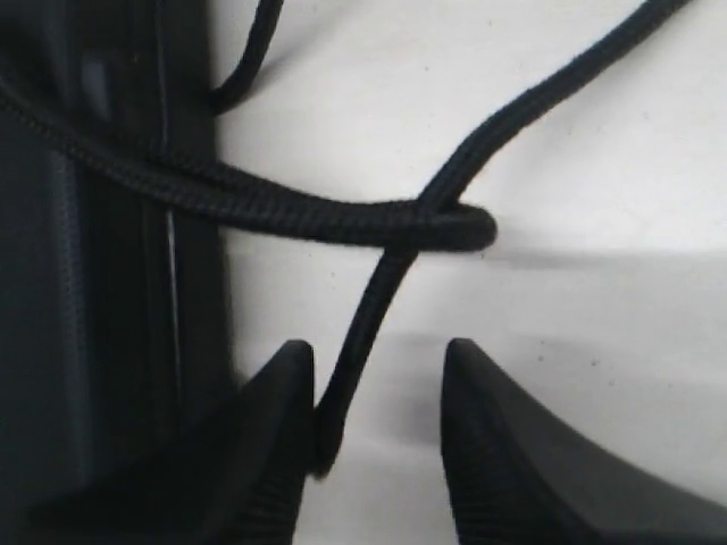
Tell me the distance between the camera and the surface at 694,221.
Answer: Roughly 0.138 m
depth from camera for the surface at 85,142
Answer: Roughly 0.125 m
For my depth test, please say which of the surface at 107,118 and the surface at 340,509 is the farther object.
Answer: The surface at 340,509
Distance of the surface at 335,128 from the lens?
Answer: Roughly 0.176 m
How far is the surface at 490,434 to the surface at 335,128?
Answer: Roughly 0.118 m
